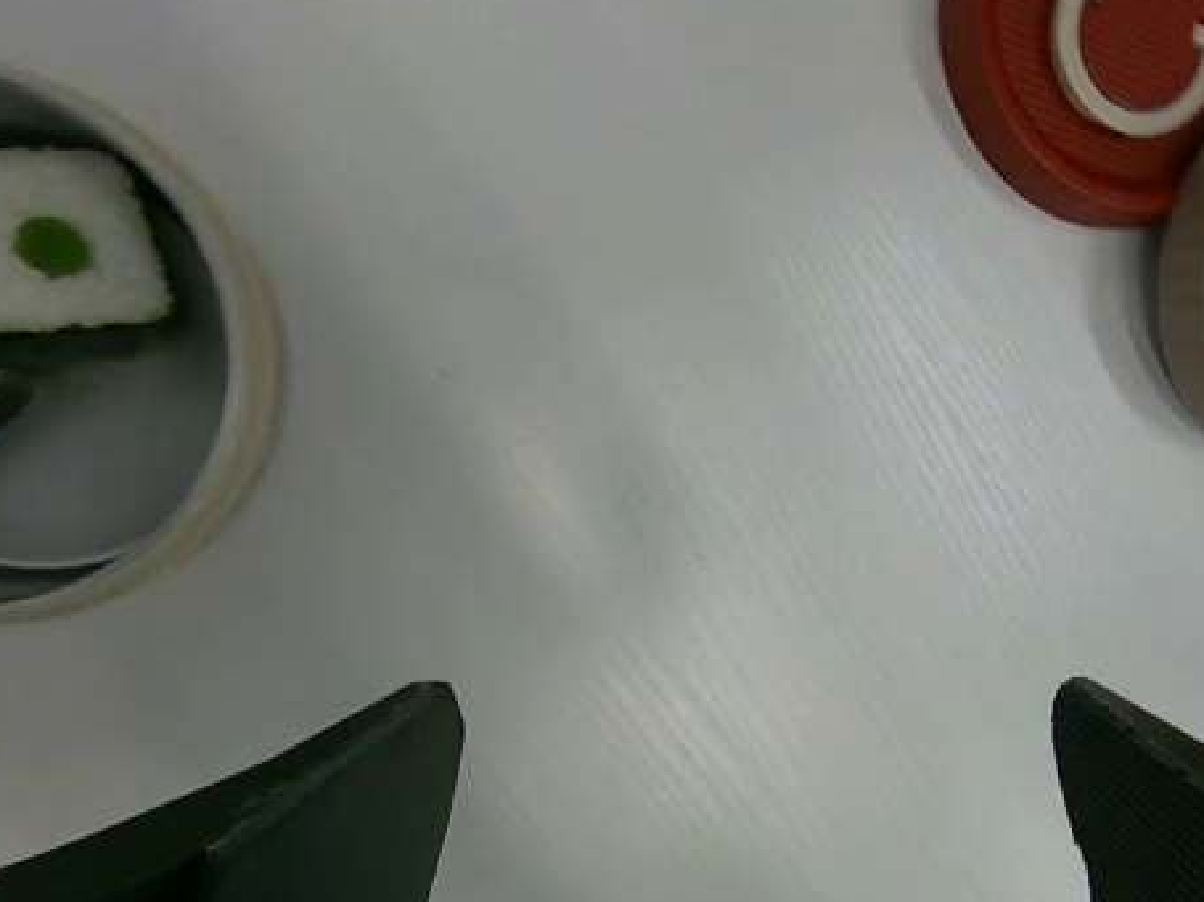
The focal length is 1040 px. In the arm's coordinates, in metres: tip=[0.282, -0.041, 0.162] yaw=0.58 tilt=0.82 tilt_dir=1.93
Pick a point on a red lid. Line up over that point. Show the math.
Red lid: at (1102, 56)
Spot straight below the gripper: (631, 602)
Offset right in the picture ≈ 0.134 m
Offset up in the picture ≈ 0.156 m
Picture right, in the arm's axes = (cos(yaw), sin(yaw)) = (cos(0.58), sin(0.58)) = (0.836, 0.548)
Picture up, in the arm's axes = (-sin(yaw), cos(yaw)) = (-0.548, 0.836)
Move = offset right × picture right + offset up × picture up = 0.134 × (0.836, 0.548) + 0.156 × (-0.548, 0.836) = (0.027, 0.204) m
New position = tip + move = (0.282, -0.041) + (0.027, 0.204) = (0.309, 0.163) m
Length of the move = √(0.027² + 0.204²) = 0.206 m
Lined up before the move (within 0.02 m)? 0.206 ≥ 0.02, so no
